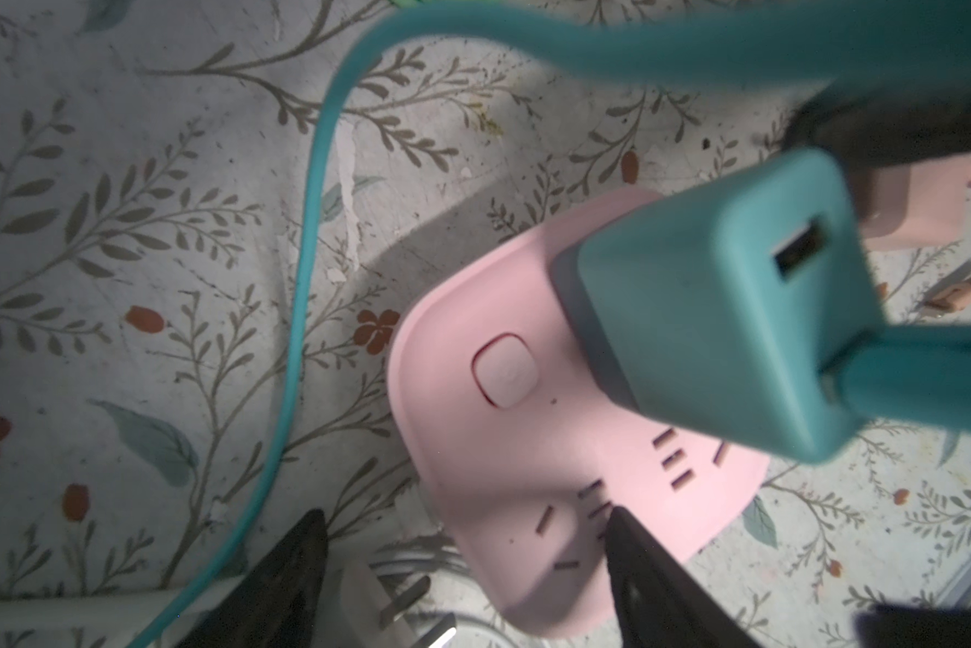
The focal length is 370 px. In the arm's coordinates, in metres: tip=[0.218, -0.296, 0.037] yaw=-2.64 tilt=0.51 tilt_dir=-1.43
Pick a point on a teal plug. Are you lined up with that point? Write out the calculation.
Teal plug: at (707, 309)
Going straight down, the gripper lands at: (461, 533)
Offset right in the picture ≈ 0.027 m
Offset up in the picture ≈ 0.051 m
Picture right, in the arm's axes = (cos(yaw), sin(yaw)) = (cos(-2.64), sin(-2.64)) = (-0.877, -0.481)
Picture up, in the arm's axes = (-sin(yaw), cos(yaw)) = (0.481, -0.877)
Move = offset right × picture right + offset up × picture up = 0.027 × (-0.877, -0.481) + 0.051 × (0.481, -0.877) = (0.001, -0.058) m
Goal = tip + move = (0.218, -0.296) + (0.001, -0.058) = (0.219, -0.354) m
Length of the move = √(0.001² + (-0.058)²) = 0.058 m
Lined up (within 0.02 m)? 0.058 ≥ 0.02, so no
